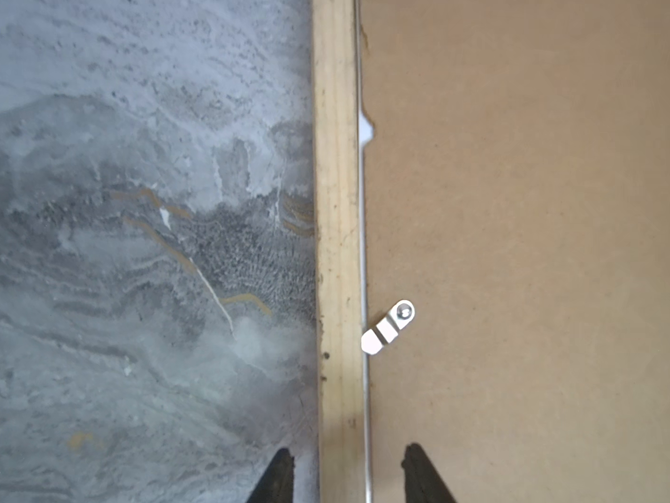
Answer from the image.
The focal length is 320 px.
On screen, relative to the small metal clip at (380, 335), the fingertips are lower.
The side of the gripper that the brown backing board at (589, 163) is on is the right.
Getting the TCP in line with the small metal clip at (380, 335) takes 13 millimeters right and 20 millimeters up.
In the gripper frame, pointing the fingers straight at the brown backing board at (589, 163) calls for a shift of 101 millimeters right and 69 millimeters up.
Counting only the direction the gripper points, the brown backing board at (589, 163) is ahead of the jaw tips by 76 millimeters.
